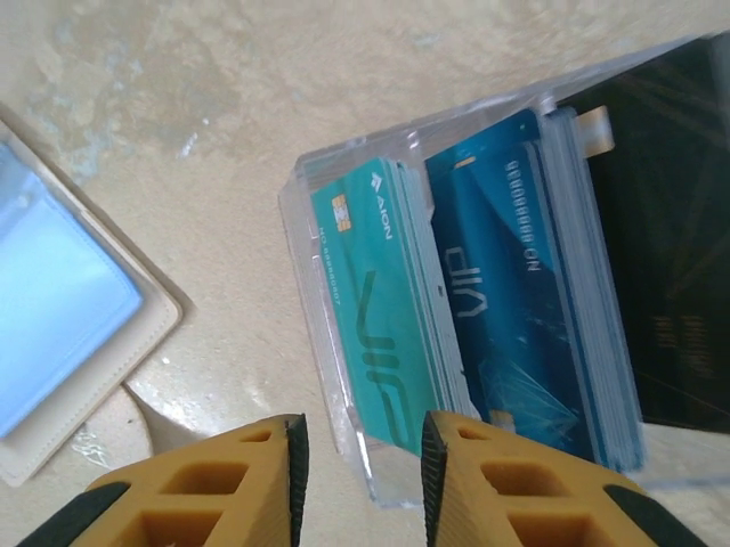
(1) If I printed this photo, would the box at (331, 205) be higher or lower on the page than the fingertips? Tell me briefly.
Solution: The box at (331, 205) is higher in the photo.
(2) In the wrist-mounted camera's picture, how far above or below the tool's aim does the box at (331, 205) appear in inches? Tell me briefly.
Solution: Approximately 1 in up.
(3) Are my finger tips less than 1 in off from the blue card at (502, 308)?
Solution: no
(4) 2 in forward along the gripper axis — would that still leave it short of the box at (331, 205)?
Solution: yes
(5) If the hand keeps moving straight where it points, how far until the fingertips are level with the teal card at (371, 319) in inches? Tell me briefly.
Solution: Roughly 2 in ahead of the tips.
